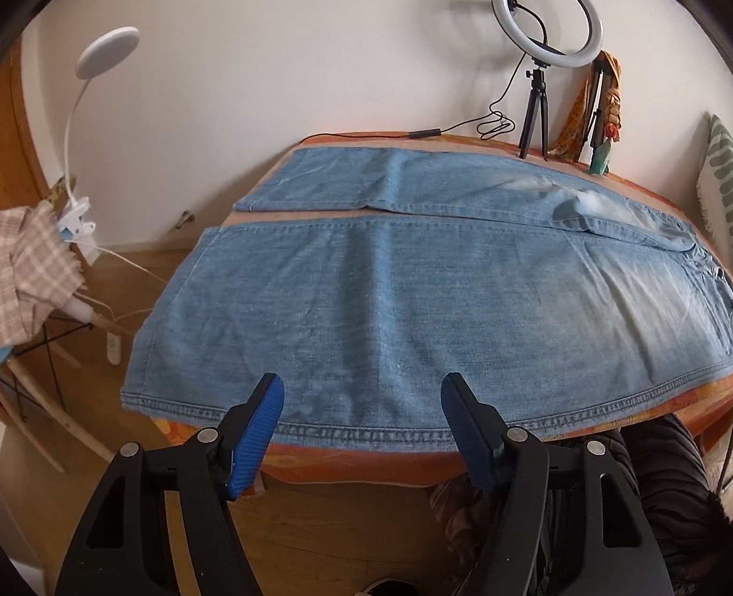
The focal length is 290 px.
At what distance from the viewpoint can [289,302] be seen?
231 mm

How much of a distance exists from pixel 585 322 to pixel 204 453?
0.269 m

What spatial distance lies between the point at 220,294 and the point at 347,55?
0.578 meters

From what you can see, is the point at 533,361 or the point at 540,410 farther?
the point at 533,361

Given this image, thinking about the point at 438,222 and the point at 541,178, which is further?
the point at 541,178

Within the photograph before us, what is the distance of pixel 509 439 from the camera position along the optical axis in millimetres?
68

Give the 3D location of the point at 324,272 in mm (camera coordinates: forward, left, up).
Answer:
(252, 37, 22)

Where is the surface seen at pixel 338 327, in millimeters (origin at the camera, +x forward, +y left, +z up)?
(211, 21, -21)

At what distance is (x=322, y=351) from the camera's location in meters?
0.197

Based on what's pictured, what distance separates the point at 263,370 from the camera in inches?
7.46

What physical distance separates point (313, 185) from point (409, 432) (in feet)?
1.085

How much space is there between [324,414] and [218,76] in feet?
2.566

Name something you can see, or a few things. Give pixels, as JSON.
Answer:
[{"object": "desk", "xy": [689, 404]}]

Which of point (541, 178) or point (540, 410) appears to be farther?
point (541, 178)

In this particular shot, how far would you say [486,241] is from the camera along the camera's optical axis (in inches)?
10.64

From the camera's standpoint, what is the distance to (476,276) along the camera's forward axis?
238 millimetres

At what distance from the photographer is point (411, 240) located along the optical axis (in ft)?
0.904

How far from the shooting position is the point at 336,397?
173 millimetres
